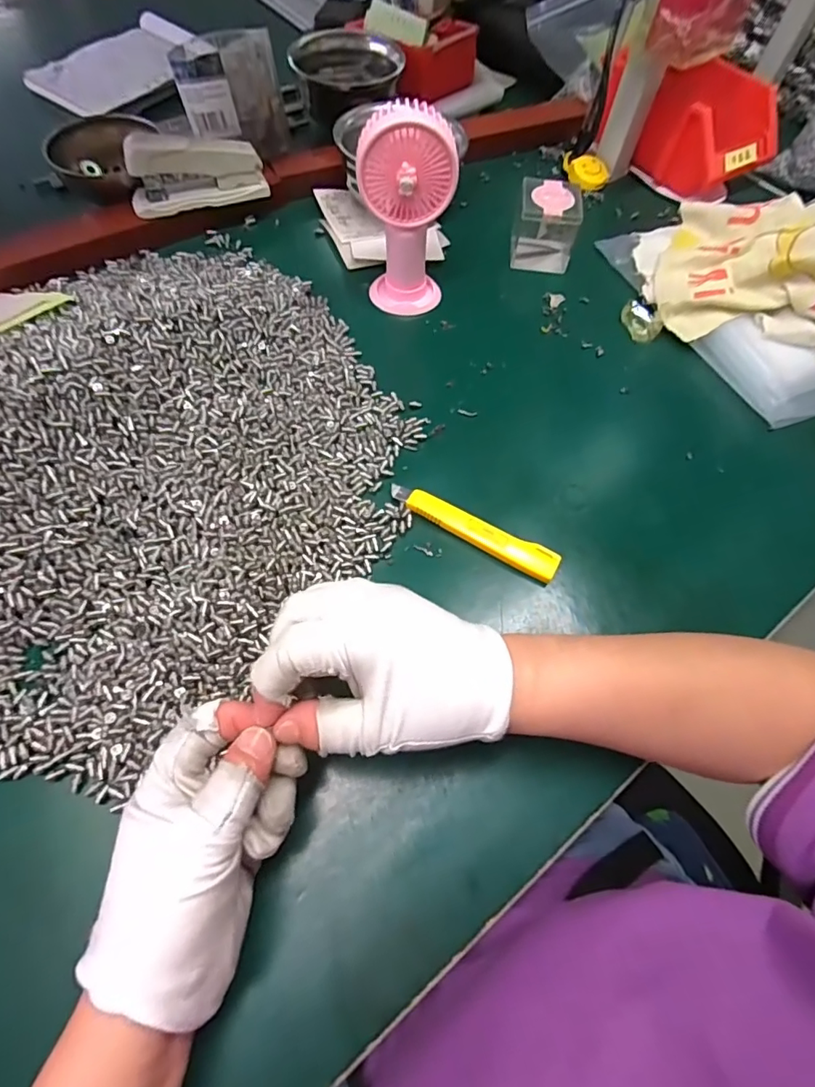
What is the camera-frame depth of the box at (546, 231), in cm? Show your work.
Edges: (556, 179), (537, 273)
Actual span parallel to the image plane ~ 9.3 cm
Span in pixels = sqrt((556 - 537)**2 + (273 - 179)**2) = 96 px
Focal length ~ 510 px
Distance from the camera = focal length * actual span / span in pixels = 510 * 9.3 / 96 = 49.4 cm
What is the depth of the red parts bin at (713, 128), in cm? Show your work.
Edges: (636, 144), (778, 143)
Actual span parallel to the image plane ~ 15.8 cm
Span in pixels = sqrt((778 - 636)**2 + (144 - 143)**2) = 142 px
Distance from the camera = focal length * actual span / span in pixels = 510 * 15.8 / 142 = 56.7 cm
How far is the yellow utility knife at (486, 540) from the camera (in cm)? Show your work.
Edges: (391, 489), (557, 572)
Actual span parallel to the image plane ~ 13.1 cm
Span in pixels = sqrt((557 - 391)**2 + (572 - 489)**2) = 186 px
Distance from the camera = focal length * actual span / span in pixels = 510 * 13.1 / 186 = 35.9 cm
